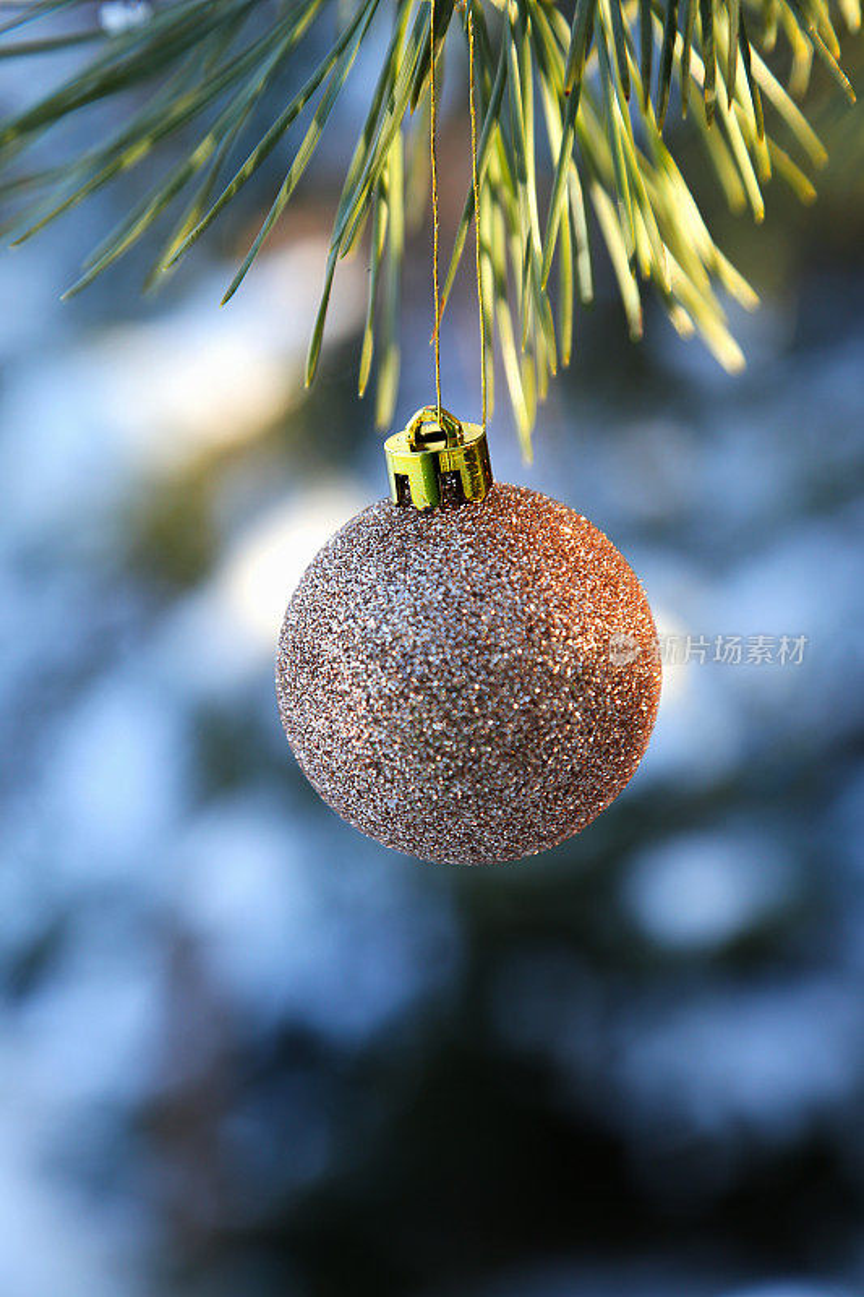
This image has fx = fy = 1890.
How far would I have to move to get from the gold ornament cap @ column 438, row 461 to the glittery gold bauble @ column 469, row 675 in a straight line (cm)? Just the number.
3.3
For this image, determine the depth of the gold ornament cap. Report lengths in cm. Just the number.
27.8
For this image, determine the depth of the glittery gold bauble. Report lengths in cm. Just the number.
26.9
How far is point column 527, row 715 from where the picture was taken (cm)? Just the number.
27.0
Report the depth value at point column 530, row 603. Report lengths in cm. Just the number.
27.1
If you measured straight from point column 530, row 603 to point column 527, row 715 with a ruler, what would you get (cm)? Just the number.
1.6
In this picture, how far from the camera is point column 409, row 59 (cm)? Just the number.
30.6
